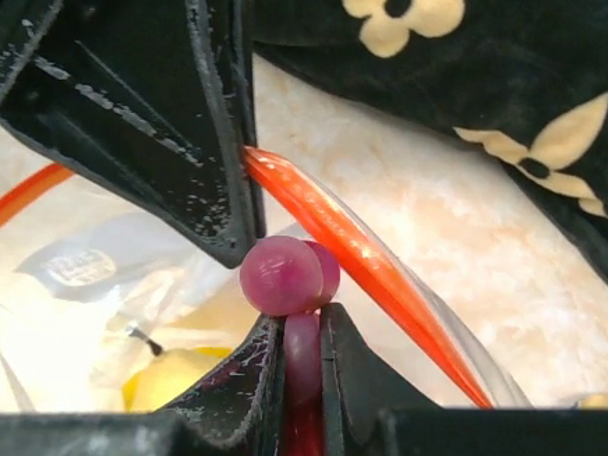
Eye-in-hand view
What's the distance from my viewpoint to the surface at (73, 398)? A rough figure will do. Spell it out. -> Thirty-seven centimetres.
Who is nearer to the camera, the surface at (267, 176) or the surface at (575, 162)? -> The surface at (267, 176).
How far does the camera sit from the surface at (377, 18)? A rough figure will do. Spell it out. -> Forty-six centimetres.
What's the depth to the surface at (520, 272)? A rough figure will do. Spell it out. -> Forty-seven centimetres.
which is deeper the surface at (527, 320) or the surface at (89, 177) -> The surface at (527, 320).
